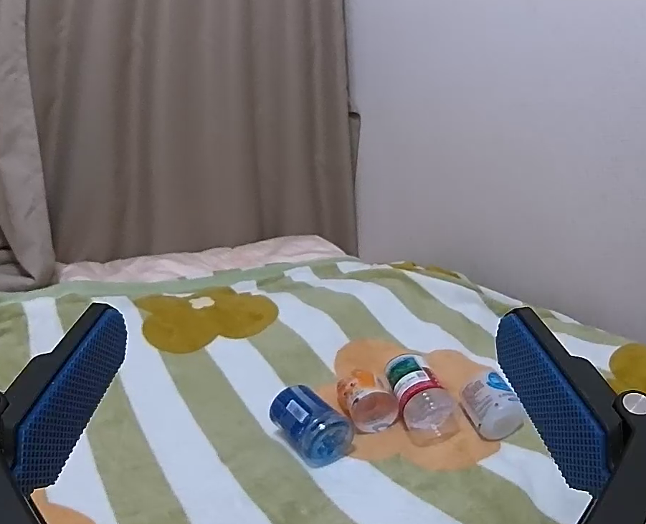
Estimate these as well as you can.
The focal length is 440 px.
[request] Find which of point column 16, row 396 and point column 182, row 52 lies farther from the camera. Reply in plain English.
[reply] Farther: point column 182, row 52
[request] Which one is more distant from the lens: point column 373, row 32 or point column 150, row 74? Reply in plain English.
[reply] point column 373, row 32
[request] Camera-to-point column 127, row 501 range in cm? Reply in plain English.
[reply] About 39.7 cm.
[request] Point column 235, row 369 or point column 274, row 68, which one's closer? Reply in plain English.
[reply] Point column 235, row 369, it seems.
[request] Find the distance between point column 235, row 369 and point column 16, row 396. I need it in cm. Reply in plain English.
[reply] It's about 60.1 cm.
